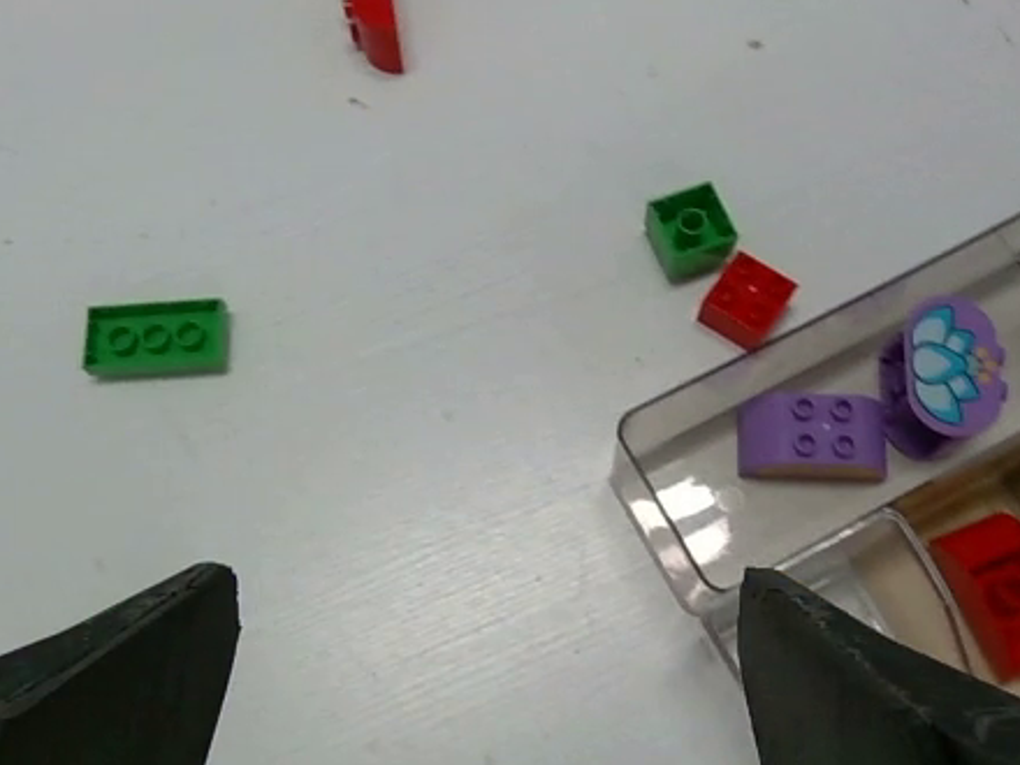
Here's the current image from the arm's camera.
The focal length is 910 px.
The photo places the small green brick at (689, 230) at a depth of 16.6 in.
The real width of the small red brick at (742, 300) is roughly 1.3 in.
Measured end to end, the long green brick at (154, 337) is approximately 2.7 in.
